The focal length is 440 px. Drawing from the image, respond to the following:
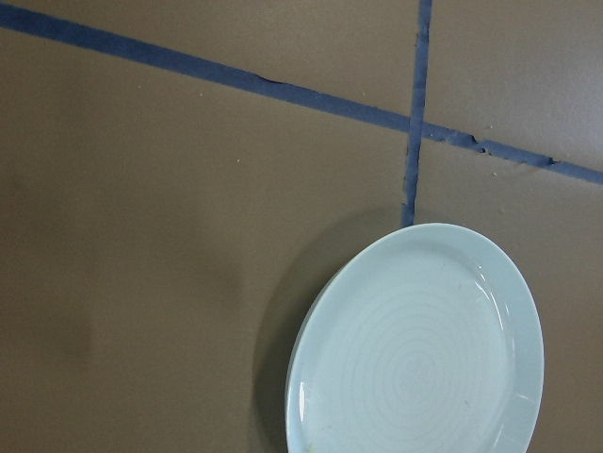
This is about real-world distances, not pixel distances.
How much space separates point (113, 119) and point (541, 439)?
35.7cm

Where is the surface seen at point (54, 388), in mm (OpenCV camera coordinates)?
(-105, 68, 185)

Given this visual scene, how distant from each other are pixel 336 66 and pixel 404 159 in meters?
0.07

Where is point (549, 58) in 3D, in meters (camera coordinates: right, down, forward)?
(0.183, -0.125, 0.321)

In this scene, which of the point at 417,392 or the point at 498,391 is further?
the point at 498,391

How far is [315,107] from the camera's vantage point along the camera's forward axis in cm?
23.7

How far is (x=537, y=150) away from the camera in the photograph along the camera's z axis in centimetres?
31.6

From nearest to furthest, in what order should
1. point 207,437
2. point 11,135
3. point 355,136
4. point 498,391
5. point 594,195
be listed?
point 11,135, point 207,437, point 355,136, point 498,391, point 594,195

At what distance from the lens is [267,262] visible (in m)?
0.23

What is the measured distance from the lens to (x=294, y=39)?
0.23m

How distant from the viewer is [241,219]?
0.721ft

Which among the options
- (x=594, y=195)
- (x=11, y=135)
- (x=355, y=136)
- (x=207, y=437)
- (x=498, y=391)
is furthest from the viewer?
(x=594, y=195)

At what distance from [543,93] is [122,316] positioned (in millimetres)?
315

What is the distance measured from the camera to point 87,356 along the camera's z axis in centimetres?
19.0

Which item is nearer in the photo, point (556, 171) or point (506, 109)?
point (506, 109)

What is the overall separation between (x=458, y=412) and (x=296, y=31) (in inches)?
9.84

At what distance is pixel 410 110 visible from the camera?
0.27 m

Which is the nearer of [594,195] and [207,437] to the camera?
[207,437]

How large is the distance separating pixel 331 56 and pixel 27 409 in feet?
0.73

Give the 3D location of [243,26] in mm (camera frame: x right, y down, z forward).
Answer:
(-29, -101, 219)

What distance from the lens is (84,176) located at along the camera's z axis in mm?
189

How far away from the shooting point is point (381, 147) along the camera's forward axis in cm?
25.6

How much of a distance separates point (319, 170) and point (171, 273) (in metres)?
0.10
